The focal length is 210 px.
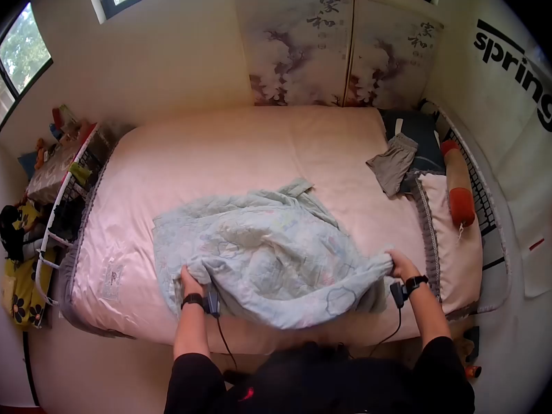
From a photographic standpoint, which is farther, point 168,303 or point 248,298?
point 168,303

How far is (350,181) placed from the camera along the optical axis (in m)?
1.022

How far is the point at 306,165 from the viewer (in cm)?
107.7

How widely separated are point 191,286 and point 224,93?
1189 mm

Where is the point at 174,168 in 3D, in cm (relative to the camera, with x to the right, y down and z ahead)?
(-56.9, -22.5, 109.4)

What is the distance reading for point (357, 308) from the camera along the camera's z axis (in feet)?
2.134

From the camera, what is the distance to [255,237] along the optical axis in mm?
796

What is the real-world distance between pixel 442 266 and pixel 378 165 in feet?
2.010

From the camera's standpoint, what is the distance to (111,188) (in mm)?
1023

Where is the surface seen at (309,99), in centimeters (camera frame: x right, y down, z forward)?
(22.4, -70.5, 124.7)

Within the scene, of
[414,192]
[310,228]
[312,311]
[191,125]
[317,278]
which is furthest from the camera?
[191,125]

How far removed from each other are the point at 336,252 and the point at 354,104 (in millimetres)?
1090

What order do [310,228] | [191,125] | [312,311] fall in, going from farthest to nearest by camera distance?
[191,125] > [310,228] > [312,311]

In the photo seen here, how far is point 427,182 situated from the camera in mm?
811

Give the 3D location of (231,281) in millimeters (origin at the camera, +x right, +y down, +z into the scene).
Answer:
(-144, 240, 651)

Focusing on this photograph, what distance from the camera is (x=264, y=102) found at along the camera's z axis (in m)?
1.298

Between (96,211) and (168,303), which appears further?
(96,211)

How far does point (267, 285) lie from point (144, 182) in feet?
2.935

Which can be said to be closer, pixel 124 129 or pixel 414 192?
pixel 414 192

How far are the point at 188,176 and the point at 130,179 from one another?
0.402 meters

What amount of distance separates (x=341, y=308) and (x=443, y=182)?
2.551ft

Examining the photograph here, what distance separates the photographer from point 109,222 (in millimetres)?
909

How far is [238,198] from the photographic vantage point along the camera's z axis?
36.52 inches
